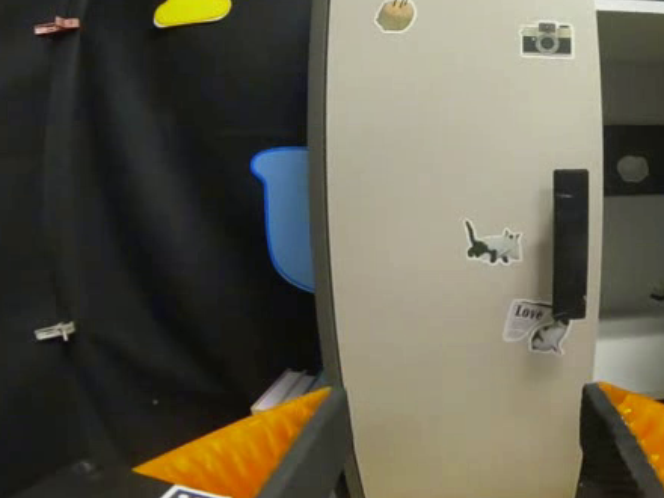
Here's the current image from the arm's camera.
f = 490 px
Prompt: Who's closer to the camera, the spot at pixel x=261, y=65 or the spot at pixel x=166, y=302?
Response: the spot at pixel x=261, y=65

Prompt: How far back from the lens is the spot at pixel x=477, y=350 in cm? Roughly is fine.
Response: around 45 cm

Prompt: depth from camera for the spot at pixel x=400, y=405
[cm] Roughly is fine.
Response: around 49 cm

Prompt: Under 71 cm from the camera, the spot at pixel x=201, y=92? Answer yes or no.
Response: no

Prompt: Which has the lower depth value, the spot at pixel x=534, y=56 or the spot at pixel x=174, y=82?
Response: the spot at pixel x=534, y=56

